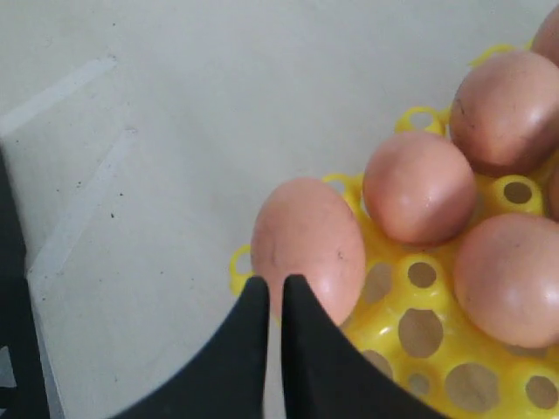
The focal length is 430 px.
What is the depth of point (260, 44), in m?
0.293
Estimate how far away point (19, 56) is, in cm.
33.8
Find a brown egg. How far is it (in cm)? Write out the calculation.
Location: (305, 240)
Edge pixels: (251, 251), (364, 251)
Size in the image = 364 - 251 = 113 px
Physical size ≈ 3.9 cm
Distance = focal length * physical size / size in the image = 430 * 3.9 / 113 = 14.8 cm
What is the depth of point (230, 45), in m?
0.298
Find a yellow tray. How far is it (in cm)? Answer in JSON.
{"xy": [420, 332], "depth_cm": 17.0}
